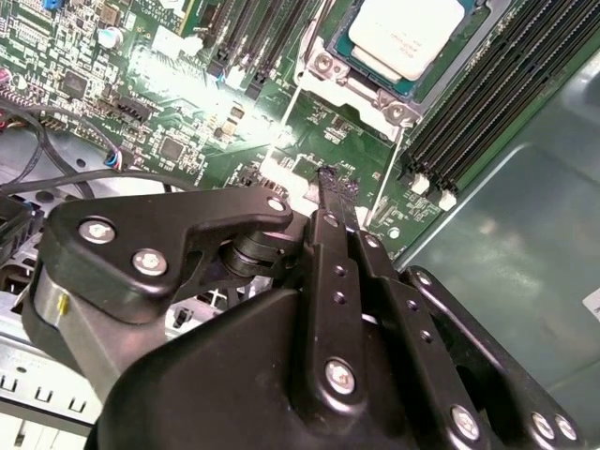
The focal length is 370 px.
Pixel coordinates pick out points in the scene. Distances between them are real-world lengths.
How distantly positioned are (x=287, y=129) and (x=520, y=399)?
6.54 inches

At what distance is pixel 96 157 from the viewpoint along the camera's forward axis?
233 mm

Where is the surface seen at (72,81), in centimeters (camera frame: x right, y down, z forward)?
(-12.0, -7.6, 19.6)

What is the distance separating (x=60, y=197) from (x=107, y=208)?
21.6 centimetres

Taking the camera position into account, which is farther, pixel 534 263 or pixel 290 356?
pixel 534 263

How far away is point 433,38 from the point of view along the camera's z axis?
175mm

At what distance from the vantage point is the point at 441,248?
22.5 centimetres

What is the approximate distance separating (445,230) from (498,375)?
0.487 feet

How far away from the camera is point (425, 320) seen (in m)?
0.090

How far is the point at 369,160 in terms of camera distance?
21.8 cm

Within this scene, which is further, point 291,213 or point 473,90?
point 473,90

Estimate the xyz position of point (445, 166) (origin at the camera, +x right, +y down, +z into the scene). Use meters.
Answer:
(0.085, -0.033, 0.214)

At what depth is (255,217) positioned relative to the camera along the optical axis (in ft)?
0.346

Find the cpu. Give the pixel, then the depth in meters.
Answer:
(410, 32), 0.174 meters

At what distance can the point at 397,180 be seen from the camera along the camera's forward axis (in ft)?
0.681

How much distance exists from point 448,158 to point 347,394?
182 mm

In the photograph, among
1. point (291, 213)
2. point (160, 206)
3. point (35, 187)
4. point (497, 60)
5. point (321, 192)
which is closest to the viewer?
point (160, 206)

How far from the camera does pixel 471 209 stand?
21.7 cm
